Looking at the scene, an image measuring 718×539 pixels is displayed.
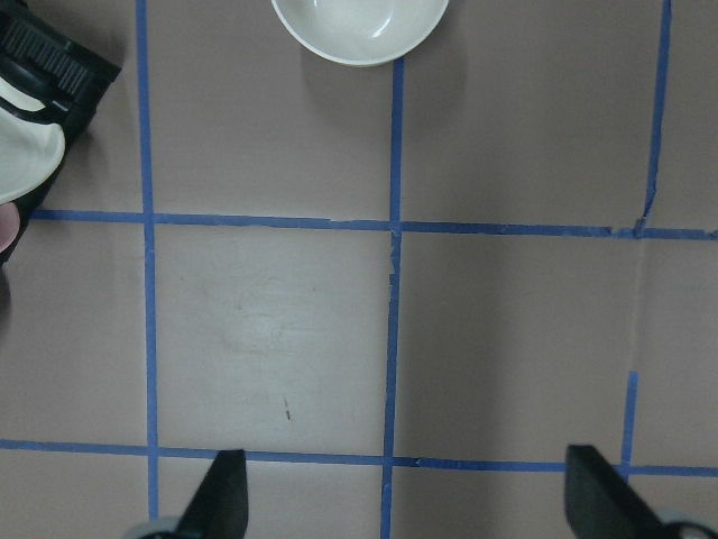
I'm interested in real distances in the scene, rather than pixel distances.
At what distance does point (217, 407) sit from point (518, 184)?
371mm

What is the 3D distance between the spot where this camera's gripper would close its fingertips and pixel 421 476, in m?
0.407

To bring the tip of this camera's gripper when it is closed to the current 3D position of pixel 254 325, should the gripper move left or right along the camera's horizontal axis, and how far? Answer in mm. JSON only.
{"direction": "left", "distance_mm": 120}

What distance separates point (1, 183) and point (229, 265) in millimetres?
197

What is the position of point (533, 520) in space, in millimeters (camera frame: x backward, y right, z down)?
(-538, 178, 258)

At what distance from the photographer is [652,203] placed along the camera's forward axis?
498 mm

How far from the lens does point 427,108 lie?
1.612ft

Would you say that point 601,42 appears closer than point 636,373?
Yes

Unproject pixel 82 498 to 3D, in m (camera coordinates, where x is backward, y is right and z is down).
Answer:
(-0.541, -0.292, 0.236)

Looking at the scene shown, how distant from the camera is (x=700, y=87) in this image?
0.485 meters

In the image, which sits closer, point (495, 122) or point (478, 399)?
point (495, 122)

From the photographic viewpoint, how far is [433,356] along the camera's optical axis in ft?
1.705

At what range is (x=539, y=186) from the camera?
1.634 ft

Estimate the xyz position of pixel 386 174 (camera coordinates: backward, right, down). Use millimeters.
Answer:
(-499, 23, -93)

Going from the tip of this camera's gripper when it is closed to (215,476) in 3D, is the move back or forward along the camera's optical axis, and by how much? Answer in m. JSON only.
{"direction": "back", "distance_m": 0.032}

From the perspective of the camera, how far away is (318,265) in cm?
51.0

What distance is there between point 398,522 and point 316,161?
378mm

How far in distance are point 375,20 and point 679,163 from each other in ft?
1.038

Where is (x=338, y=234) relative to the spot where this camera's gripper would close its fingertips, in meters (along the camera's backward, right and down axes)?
(-0.346, -0.036, -0.094)

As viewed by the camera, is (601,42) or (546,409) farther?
(546,409)

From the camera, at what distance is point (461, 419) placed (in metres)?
0.527

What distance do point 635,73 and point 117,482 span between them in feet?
2.138

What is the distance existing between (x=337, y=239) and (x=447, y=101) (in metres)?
0.167

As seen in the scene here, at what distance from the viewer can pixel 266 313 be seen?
0.517m

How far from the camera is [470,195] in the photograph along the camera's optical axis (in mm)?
500
